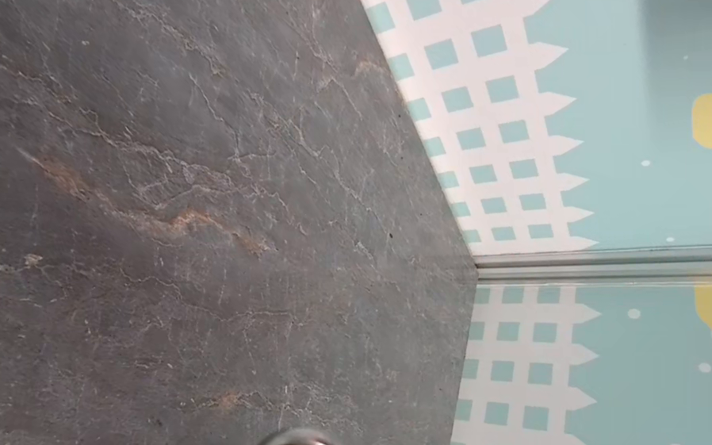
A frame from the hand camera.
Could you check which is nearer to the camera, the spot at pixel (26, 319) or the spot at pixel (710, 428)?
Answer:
The spot at pixel (26, 319)
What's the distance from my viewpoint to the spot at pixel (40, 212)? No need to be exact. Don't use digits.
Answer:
Twenty-three centimetres
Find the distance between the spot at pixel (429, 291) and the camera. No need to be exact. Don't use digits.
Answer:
Sixty-five centimetres
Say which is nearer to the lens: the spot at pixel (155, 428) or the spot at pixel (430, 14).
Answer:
The spot at pixel (155, 428)
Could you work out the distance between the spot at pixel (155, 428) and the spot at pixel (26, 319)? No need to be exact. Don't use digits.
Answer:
Ten centimetres
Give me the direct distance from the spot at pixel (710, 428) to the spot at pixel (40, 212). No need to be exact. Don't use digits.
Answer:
Seventy-one centimetres
